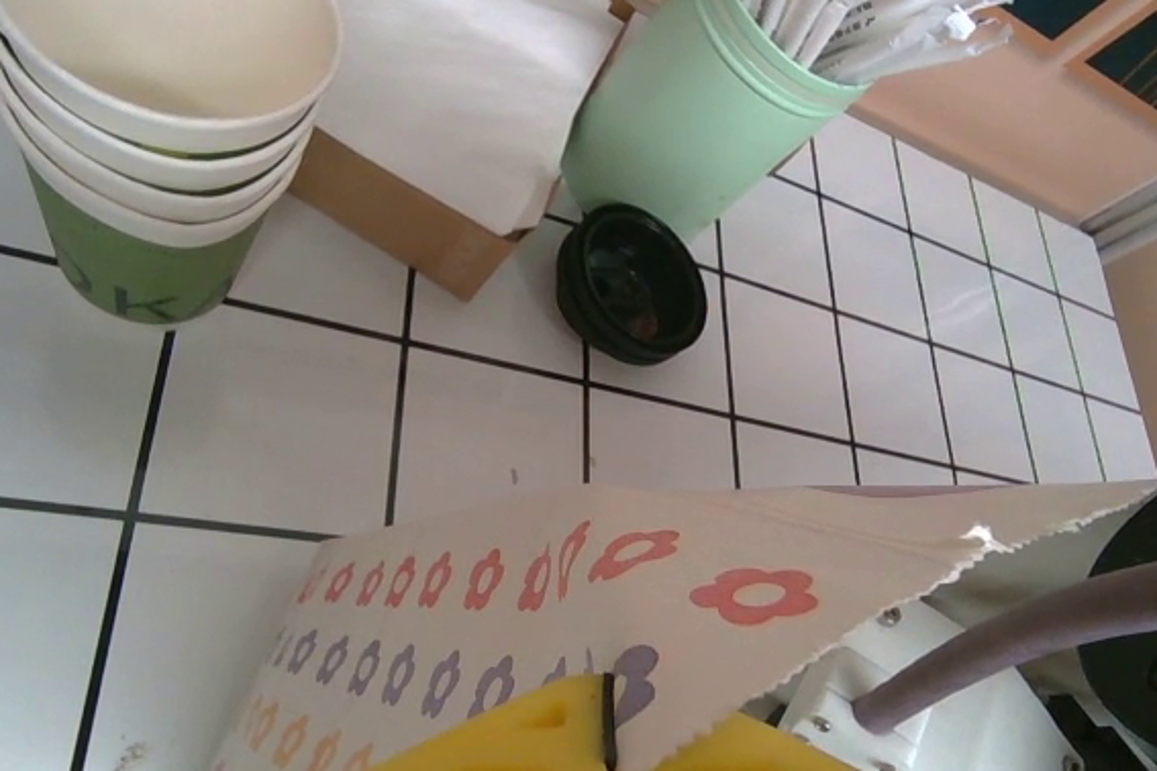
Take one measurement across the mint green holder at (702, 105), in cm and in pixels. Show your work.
Physical size ≈ 9.6 cm
Edges: (628, 48), (755, 180)
Size in the image = √((755 − 628)² + (180 − 48)²) = 183 px
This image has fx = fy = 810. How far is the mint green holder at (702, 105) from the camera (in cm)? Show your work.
Distance = focal length × physical size ÷ size in the image = 810 × 9.6 ÷ 183 = 42.5 cm
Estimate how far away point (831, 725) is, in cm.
15.5
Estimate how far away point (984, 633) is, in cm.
11.9
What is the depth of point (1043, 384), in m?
0.677
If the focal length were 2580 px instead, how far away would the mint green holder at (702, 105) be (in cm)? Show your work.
Distance = focal length × physical size ÷ size in the image = 2580 × 9.6 ÷ 183 = 135.3 cm
